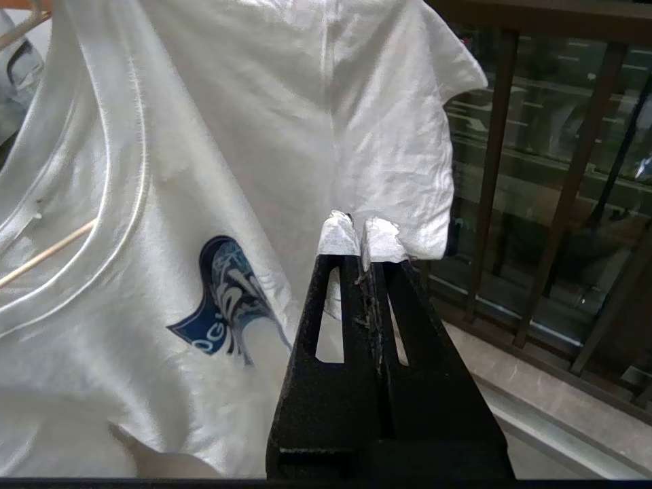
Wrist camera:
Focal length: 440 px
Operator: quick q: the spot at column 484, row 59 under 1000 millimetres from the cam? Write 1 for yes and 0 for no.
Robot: 1
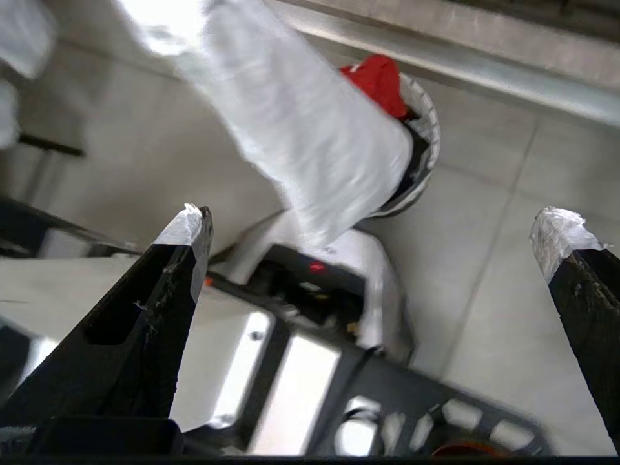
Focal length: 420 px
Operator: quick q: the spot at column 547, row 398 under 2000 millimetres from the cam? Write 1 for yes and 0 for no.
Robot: 1
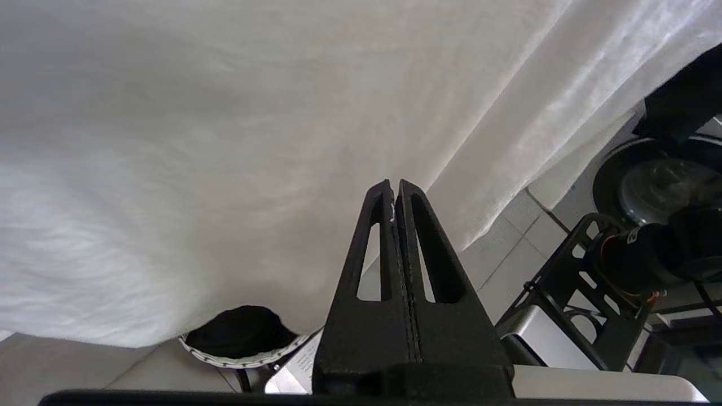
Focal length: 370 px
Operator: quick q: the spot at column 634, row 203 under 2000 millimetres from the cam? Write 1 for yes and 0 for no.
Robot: 1
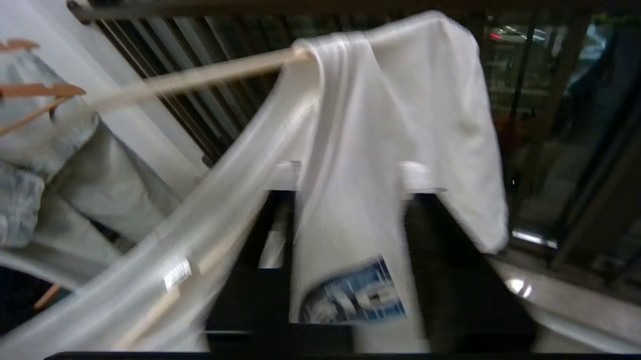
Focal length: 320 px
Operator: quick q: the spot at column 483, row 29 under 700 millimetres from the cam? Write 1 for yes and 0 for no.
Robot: 1
